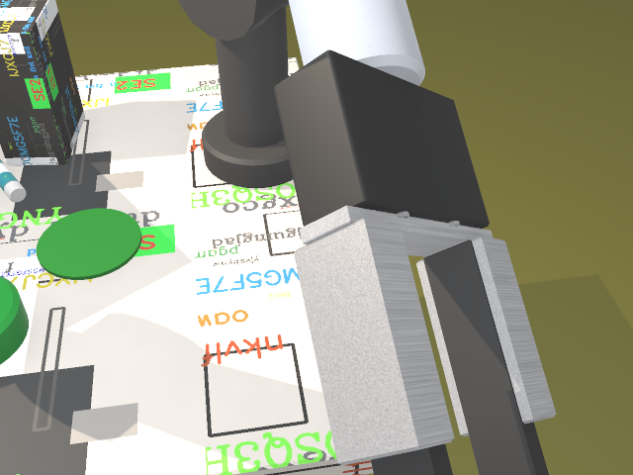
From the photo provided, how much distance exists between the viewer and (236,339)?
595 millimetres

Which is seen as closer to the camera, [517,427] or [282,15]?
[517,427]

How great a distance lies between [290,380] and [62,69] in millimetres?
426

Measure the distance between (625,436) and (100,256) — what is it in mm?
972

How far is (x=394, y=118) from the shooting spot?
272mm

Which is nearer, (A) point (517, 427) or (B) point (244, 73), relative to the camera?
(A) point (517, 427)

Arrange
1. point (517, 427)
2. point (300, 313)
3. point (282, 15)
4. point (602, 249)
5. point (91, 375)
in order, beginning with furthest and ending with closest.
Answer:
point (602, 249), point (282, 15), point (300, 313), point (91, 375), point (517, 427)

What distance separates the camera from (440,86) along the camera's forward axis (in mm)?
2104

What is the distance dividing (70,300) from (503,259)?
441 millimetres

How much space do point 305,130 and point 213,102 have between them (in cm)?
62.8

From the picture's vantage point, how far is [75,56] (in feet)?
7.410

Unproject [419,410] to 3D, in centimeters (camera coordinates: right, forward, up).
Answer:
(3.1, 22.0, -5.1)

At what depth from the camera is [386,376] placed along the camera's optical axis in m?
0.223

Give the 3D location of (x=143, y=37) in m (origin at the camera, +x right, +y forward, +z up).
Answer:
(-0.549, 2.352, 0.637)

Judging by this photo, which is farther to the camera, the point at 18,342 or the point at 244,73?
the point at 244,73

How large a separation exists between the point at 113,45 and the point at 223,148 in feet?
5.734

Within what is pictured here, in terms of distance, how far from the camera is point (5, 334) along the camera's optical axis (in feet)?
1.859

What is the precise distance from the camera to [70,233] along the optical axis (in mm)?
689

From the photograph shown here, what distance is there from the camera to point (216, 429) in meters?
0.532

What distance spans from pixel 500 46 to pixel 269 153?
174.8cm

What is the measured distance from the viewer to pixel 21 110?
731 mm

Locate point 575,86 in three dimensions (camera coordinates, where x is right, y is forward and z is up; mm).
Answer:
(733, 2097, 428)

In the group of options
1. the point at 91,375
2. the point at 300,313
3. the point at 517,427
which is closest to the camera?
the point at 517,427
